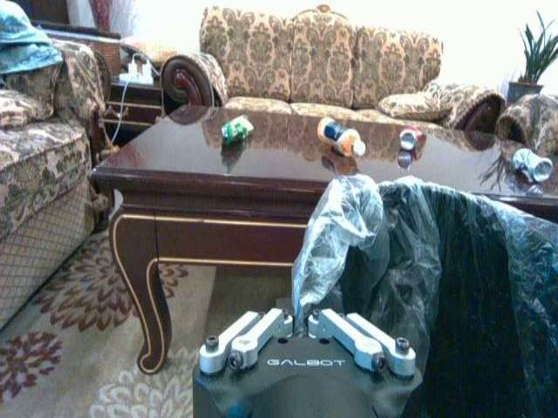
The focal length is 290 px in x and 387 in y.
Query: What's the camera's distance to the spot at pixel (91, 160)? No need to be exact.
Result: 132 centimetres.
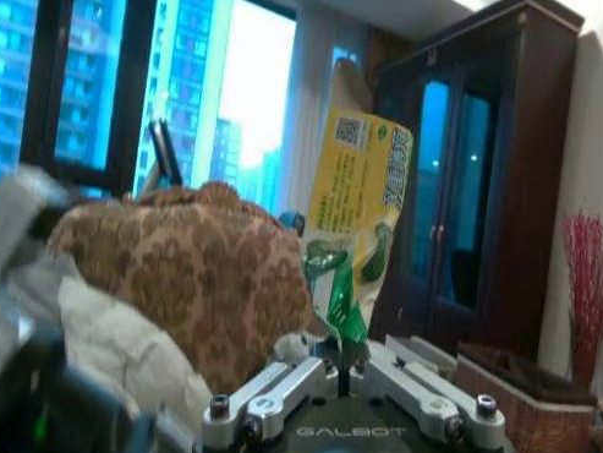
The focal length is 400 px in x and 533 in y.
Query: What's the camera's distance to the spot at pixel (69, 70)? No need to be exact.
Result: 272 centimetres.
